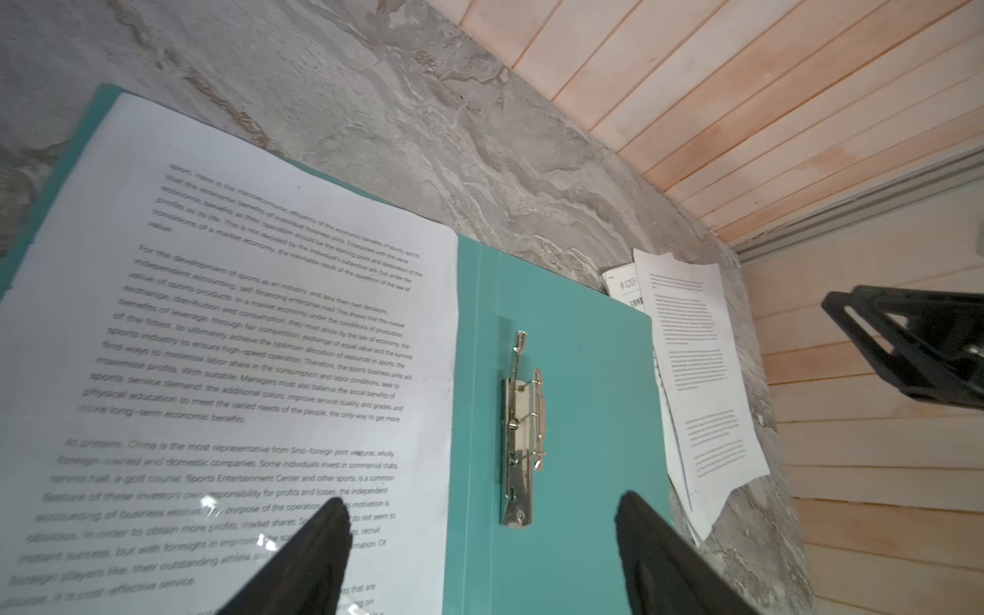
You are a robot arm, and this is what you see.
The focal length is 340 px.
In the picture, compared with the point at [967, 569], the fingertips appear higher.
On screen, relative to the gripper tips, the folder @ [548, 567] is lower.
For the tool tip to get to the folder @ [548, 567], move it 5.1 centimeters to the right, 17.9 centimeters down and 8.7 centimeters forward.
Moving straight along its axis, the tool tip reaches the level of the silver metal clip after 14.1 centimeters.
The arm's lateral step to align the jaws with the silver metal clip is 3.5 centimeters to the right.
